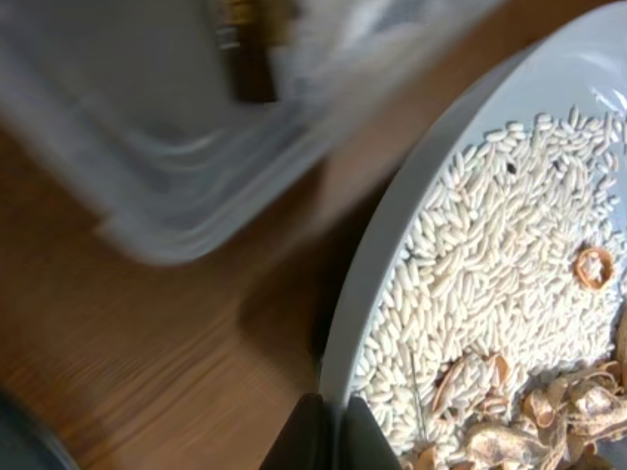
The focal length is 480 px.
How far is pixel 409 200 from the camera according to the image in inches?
3.54

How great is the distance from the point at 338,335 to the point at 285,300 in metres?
0.196

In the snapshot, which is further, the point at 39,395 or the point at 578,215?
the point at 39,395

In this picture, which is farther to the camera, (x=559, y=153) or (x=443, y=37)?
(x=443, y=37)

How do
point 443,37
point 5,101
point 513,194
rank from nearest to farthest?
1. point 513,194
2. point 5,101
3. point 443,37

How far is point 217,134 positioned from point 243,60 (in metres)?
0.044

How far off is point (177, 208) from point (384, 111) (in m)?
0.128

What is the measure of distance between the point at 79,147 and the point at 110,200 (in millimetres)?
29

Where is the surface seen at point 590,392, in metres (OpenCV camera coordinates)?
(0.091, 0.052, 0.153)

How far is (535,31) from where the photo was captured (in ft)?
0.978

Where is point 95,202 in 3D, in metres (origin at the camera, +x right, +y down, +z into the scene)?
(-0.108, -0.016, 0.242)

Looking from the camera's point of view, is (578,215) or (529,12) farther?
(529,12)

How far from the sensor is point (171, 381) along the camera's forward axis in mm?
273

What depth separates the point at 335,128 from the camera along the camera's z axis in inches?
10.69

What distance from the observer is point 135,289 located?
0.257 meters

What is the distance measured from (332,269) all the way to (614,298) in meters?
0.162

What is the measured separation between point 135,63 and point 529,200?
0.622 feet

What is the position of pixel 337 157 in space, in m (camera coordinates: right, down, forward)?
(0.014, -0.044, 0.275)

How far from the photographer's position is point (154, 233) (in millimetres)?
254

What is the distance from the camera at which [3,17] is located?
0.695 feet

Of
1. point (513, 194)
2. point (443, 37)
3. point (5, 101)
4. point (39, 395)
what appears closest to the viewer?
point (513, 194)

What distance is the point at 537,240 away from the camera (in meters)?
0.134

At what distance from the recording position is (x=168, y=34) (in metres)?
0.232
